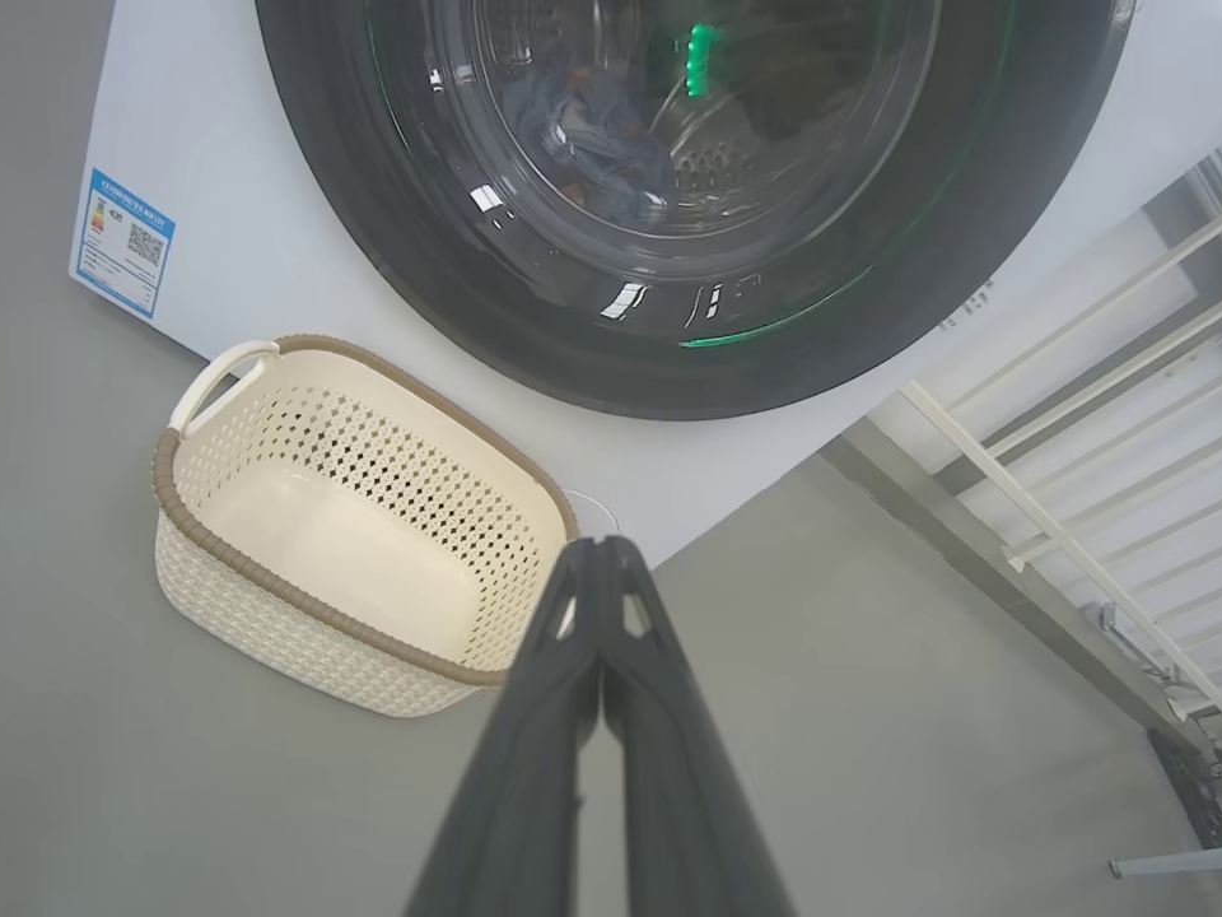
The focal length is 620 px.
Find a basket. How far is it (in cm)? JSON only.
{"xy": [365, 526], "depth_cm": 56.2}
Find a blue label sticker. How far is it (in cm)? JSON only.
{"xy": [127, 231], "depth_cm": 45.4}
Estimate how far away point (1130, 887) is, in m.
1.144
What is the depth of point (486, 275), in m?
0.412
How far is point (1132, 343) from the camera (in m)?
1.334
